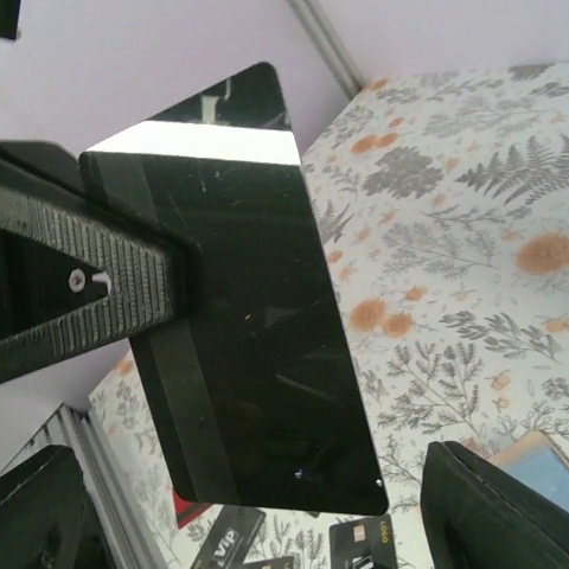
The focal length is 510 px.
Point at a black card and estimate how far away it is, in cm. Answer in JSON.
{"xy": [362, 538], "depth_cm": 38.9}
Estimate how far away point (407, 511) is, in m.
0.380
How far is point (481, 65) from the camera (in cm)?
68.4
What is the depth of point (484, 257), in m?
0.485
